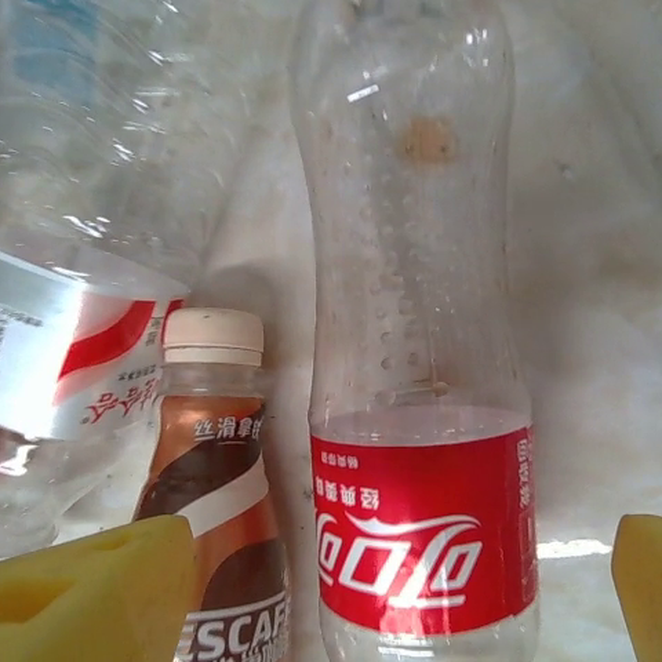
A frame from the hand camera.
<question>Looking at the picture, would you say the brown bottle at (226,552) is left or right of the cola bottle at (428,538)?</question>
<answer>left</answer>
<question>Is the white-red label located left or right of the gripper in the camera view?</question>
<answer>left</answer>
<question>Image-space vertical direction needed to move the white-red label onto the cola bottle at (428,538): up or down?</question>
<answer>down</answer>
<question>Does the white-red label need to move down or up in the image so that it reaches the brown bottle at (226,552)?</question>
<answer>down</answer>
